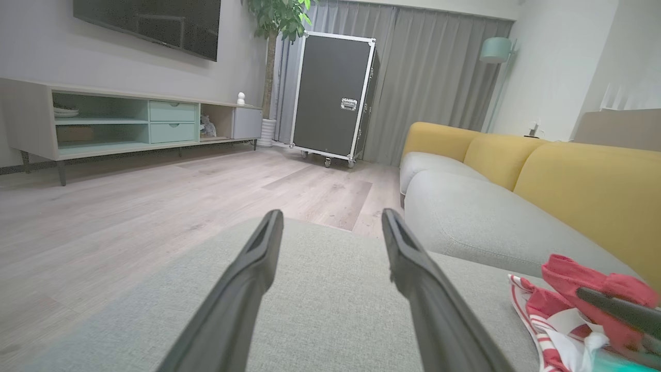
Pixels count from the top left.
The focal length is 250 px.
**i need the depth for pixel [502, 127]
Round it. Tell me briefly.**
Looks like 2.7m.

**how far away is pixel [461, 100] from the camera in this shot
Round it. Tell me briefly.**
Looks like 3.3m.

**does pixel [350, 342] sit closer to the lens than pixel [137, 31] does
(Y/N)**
Y

